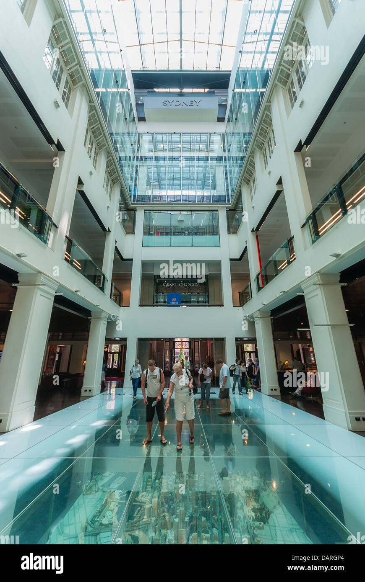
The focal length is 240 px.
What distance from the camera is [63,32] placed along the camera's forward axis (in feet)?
28.7

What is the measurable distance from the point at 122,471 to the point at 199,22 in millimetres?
27820

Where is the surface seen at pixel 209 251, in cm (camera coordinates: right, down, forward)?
(207, -308, 1859)

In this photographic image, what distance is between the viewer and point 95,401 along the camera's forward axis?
33.8 ft

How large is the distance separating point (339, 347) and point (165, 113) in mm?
23644

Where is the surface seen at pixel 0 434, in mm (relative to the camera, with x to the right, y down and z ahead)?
(-4414, 3489, 5801)

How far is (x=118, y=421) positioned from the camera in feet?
23.3

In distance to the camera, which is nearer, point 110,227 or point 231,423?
point 231,423

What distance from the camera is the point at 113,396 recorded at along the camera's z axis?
1152 centimetres

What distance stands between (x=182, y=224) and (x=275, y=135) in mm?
9822

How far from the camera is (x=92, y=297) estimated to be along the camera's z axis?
38.1 ft

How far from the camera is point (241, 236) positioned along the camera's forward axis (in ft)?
57.5

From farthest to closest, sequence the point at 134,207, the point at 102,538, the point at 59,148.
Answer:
1. the point at 134,207
2. the point at 59,148
3. the point at 102,538

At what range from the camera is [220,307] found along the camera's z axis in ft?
55.4

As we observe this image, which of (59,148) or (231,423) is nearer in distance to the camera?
(231,423)

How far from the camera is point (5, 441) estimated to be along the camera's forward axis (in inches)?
211

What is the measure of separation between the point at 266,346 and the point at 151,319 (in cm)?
778

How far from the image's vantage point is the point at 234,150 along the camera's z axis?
57.5 ft

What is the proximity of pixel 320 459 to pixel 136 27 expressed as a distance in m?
28.4

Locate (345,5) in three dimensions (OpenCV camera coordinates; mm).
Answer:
(4215, -7423, 6211)

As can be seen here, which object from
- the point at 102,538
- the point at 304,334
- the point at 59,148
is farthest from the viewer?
the point at 304,334

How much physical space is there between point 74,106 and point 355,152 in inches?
442
